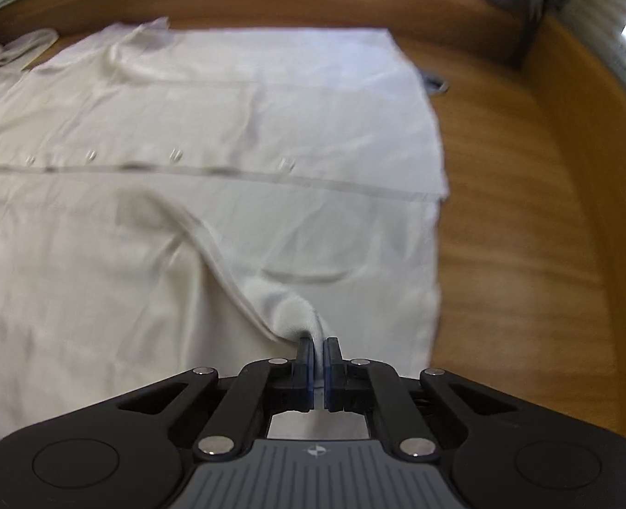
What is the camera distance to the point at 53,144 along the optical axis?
29.7 centimetres

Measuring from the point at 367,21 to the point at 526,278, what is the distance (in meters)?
0.455

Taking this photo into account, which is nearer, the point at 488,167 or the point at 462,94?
the point at 488,167

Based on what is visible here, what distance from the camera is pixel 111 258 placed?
0.769ft

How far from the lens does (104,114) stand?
0.321 m

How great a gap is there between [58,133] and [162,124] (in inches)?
5.78

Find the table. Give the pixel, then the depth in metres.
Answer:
(512, 254), 0.260 metres

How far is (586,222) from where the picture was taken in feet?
0.938

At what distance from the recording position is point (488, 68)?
43.5 cm

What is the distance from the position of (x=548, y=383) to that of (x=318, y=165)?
25.8 cm

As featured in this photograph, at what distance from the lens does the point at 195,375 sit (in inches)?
3.38

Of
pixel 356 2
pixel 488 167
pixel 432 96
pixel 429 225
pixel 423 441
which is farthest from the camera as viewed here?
pixel 356 2

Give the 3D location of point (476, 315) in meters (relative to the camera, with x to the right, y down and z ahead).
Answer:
(0.119, 0.044, 0.231)

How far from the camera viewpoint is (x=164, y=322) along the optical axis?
0.213 m

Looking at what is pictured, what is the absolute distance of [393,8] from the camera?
43.4 centimetres

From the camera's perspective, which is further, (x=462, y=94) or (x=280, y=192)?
(x=462, y=94)

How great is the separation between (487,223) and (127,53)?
512mm

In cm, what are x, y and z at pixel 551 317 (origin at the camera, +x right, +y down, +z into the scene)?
(19.4, 5.0, 23.1)
